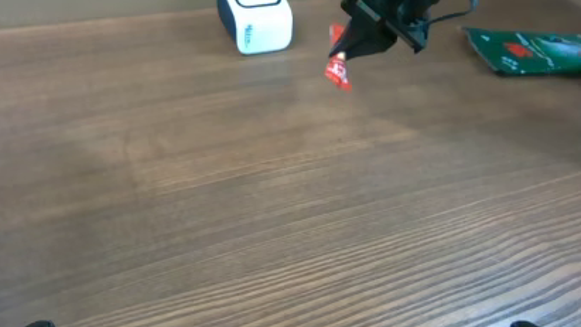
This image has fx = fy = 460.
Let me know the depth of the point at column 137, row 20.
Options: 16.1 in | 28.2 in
28.2 in
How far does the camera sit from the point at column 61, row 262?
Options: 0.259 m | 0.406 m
0.406 m
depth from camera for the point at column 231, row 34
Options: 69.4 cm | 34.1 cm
69.4 cm
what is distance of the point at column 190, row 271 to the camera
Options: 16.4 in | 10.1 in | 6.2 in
16.4 in
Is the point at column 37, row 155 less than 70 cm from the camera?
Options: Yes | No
Yes
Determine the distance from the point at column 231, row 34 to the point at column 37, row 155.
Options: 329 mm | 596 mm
329 mm
